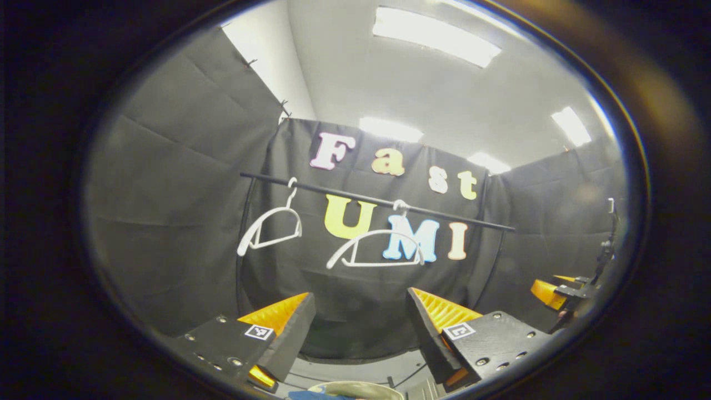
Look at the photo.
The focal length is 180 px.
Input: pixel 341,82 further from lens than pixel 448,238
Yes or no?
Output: Yes
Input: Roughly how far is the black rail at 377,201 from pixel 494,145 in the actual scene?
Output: Around 3.17 meters.
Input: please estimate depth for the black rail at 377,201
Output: It's roughly 0.48 meters from the lens.
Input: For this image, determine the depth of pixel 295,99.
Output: Its depth is about 1.66 meters.
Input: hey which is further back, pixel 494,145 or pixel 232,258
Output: Pixel 494,145 is further.
